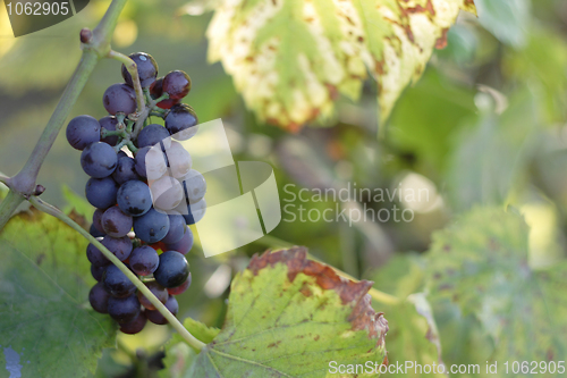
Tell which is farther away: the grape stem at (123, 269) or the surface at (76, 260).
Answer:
The surface at (76, 260)
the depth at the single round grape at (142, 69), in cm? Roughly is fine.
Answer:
25 cm
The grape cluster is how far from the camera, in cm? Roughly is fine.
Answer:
24 cm
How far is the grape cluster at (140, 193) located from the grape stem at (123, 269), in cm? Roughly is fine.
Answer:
3 cm
